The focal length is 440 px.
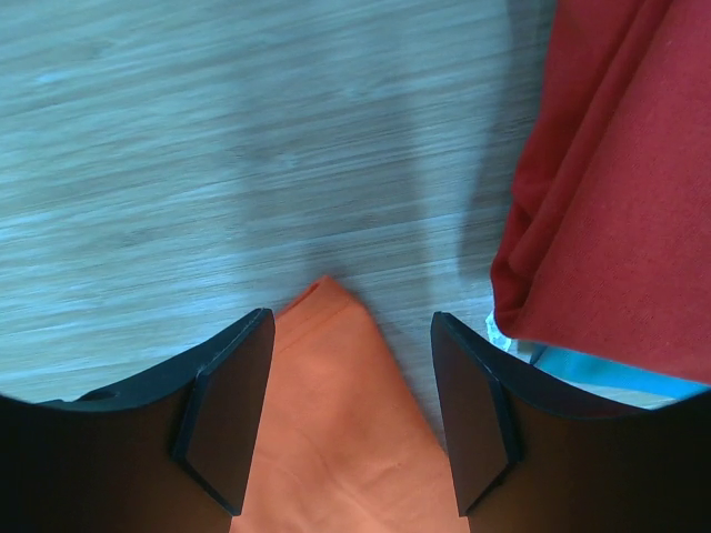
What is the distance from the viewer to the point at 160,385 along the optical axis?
7.8cm

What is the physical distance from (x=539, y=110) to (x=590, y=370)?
0.307ft

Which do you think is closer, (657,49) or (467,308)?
(657,49)

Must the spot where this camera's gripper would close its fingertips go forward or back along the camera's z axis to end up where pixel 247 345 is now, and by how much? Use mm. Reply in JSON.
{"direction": "back", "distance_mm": 36}

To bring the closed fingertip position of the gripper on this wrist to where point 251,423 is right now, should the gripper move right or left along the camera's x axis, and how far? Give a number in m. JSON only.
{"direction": "left", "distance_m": 0.026}

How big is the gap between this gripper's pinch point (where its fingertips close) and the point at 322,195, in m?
0.05

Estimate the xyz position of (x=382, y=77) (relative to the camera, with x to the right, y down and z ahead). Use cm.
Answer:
(0.9, -6.6, 15.0)

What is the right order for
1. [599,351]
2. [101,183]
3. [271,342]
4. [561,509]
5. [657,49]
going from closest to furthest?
[561,509] < [657,49] < [599,351] < [271,342] < [101,183]

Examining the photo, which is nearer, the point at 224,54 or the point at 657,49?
the point at 657,49

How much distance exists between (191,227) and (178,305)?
3.5cm

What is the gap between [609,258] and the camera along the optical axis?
0.11m

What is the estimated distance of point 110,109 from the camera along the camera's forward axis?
15.9 centimetres

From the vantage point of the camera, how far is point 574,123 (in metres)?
0.12

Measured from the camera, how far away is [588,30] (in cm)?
11.4

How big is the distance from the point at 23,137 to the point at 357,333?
0.490 feet

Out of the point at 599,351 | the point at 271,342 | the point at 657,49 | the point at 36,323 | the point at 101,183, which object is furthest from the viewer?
the point at 36,323

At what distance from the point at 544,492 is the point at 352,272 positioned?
0.384 feet

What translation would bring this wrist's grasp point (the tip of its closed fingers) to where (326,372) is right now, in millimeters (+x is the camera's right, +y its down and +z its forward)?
(-10, 27, 36)

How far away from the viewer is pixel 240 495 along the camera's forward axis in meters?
0.11

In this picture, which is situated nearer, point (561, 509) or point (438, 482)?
point (561, 509)

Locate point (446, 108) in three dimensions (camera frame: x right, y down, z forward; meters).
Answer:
(0.031, -0.055, 0.152)

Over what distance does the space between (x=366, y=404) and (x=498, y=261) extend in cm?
8.5

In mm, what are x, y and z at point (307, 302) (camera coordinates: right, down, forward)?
(-20, 15, 176)

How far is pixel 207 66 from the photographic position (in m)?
0.15

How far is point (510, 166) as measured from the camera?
0.512 ft

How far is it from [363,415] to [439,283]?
0.07 m

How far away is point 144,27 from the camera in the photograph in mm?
150
